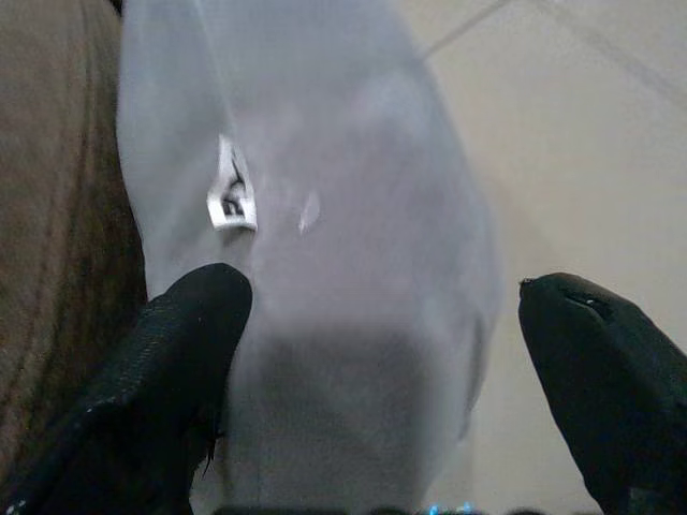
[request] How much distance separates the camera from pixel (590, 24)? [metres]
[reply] 0.580 m
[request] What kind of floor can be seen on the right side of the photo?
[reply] Light beige tiled floor
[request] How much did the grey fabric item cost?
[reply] I can't tell from the photo what the grey fabric item cost.
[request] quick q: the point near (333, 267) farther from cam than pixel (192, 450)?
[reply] yes
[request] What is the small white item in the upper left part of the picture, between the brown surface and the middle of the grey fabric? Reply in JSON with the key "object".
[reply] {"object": "small tag"}
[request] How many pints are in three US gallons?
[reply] There are 24 US pints in three US gallons.
